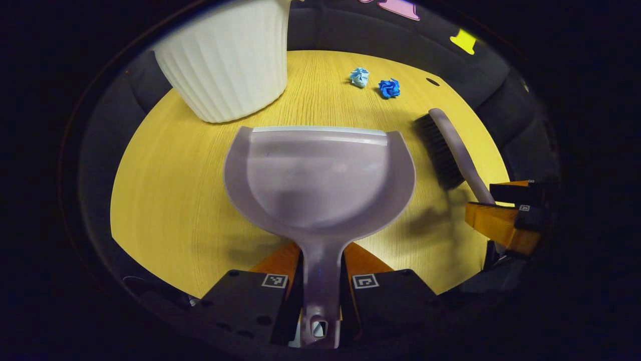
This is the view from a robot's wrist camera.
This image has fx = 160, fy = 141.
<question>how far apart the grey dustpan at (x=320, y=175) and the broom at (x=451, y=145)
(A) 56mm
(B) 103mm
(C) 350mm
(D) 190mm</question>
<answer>D</answer>
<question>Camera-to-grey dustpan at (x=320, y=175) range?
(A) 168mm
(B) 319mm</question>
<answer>A</answer>
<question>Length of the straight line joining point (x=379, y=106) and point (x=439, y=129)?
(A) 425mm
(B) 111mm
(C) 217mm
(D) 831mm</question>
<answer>B</answer>
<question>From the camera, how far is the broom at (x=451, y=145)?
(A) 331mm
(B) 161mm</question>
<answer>B</answer>
